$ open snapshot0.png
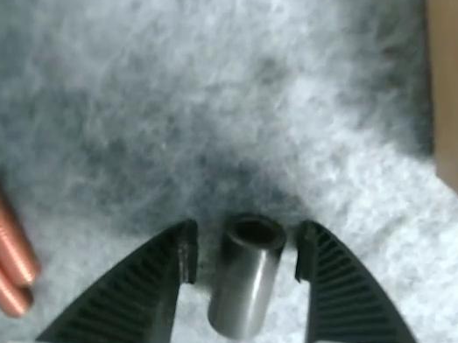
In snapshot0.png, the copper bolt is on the left.
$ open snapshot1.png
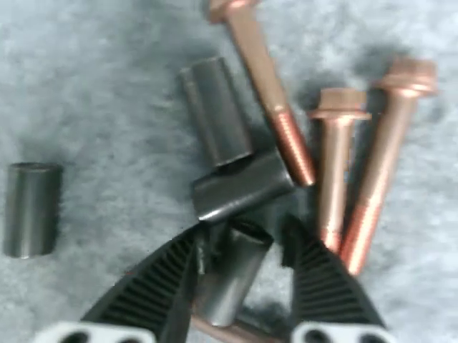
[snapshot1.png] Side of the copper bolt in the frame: right.
